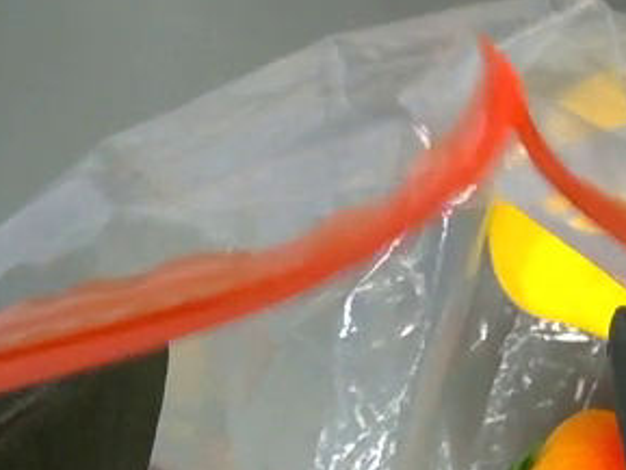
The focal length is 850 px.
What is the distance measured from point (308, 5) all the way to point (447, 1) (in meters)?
0.051

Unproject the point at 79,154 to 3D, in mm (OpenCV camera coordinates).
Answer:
(-94, -33, 355)

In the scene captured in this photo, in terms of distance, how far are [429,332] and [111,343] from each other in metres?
0.186

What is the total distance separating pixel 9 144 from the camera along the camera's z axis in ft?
1.216

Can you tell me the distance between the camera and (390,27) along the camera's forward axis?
283 mm

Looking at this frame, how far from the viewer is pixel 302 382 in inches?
13.02

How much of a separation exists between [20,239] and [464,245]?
194 millimetres

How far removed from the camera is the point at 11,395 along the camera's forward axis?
0.344 feet

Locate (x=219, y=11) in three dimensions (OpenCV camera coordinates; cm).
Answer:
(-3.3, -8.1, 31.1)

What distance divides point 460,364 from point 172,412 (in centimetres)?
12.9

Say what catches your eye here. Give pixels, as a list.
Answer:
- lemon (549,271)

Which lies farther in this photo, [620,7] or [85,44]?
[85,44]

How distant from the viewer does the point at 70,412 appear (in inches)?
4.28

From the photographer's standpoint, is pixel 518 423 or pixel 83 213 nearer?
pixel 518 423

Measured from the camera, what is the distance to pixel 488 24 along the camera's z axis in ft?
0.869

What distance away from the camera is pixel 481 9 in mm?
267

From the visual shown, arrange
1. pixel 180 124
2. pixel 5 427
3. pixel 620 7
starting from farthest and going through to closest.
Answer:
pixel 180 124, pixel 620 7, pixel 5 427

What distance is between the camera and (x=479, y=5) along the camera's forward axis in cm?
26.7
